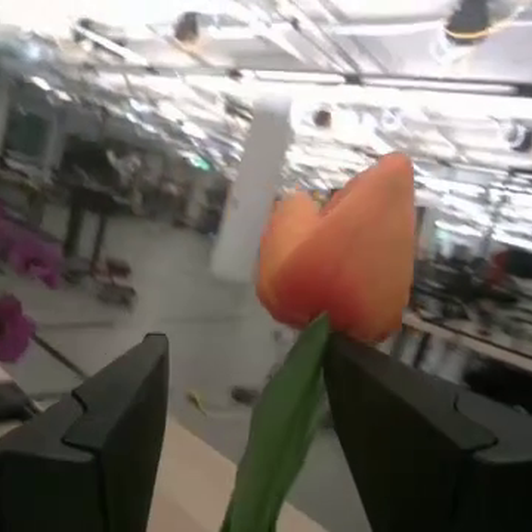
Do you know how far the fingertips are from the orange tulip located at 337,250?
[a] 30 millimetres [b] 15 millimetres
a
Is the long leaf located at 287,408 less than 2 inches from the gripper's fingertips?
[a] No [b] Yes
b
